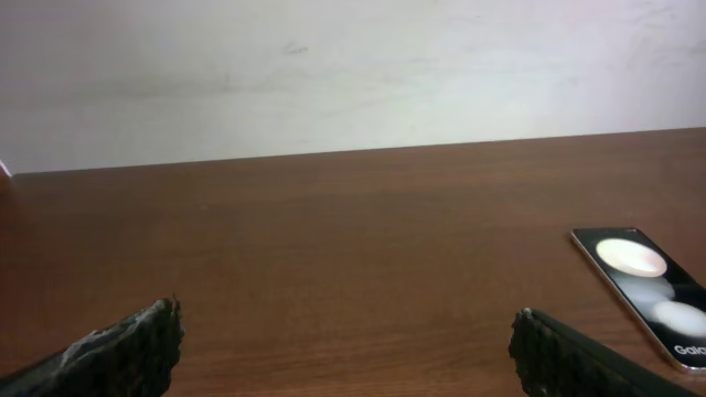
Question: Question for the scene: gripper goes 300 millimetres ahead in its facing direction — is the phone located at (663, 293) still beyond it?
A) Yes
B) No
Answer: B) No

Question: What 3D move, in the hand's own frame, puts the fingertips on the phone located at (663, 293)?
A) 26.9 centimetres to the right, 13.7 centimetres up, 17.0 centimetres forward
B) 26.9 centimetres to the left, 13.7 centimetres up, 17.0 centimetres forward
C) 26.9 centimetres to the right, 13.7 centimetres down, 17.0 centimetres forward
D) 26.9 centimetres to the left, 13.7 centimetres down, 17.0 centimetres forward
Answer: C) 26.9 centimetres to the right, 13.7 centimetres down, 17.0 centimetres forward

